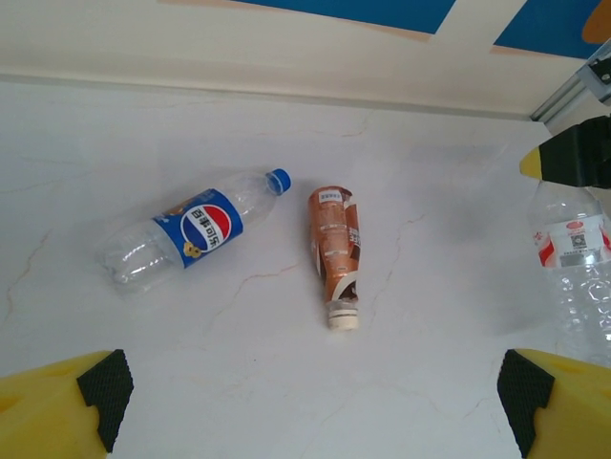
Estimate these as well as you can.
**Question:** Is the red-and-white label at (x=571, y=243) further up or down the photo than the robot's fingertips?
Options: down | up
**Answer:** up

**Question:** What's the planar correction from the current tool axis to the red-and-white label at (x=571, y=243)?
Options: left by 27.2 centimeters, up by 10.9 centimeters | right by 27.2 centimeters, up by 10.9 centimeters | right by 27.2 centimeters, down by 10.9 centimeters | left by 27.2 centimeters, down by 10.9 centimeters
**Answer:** right by 27.2 centimeters, down by 10.9 centimeters

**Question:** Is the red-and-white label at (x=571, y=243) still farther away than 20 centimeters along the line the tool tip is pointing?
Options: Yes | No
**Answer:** Yes

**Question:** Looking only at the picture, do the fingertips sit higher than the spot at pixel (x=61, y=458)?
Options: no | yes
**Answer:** yes

